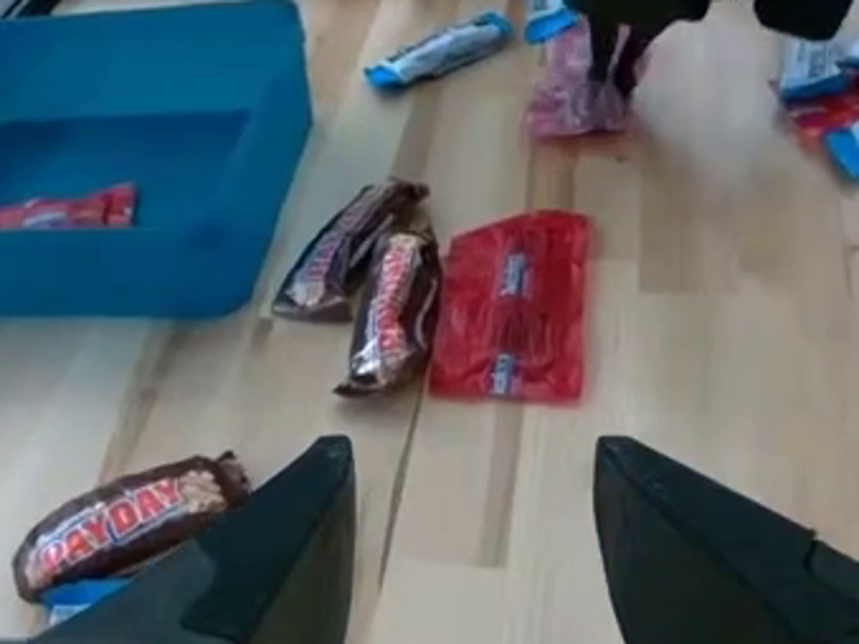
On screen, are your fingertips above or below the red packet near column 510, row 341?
below
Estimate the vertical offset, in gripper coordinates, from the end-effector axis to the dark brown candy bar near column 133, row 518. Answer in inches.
4.5 down
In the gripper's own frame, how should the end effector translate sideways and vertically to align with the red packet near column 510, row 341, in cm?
3.5 right, then 6.9 down
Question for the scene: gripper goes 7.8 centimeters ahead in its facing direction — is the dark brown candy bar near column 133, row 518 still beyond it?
yes
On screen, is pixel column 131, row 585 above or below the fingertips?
below
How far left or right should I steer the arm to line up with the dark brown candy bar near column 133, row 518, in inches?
4.3 left
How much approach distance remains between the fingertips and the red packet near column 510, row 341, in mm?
230
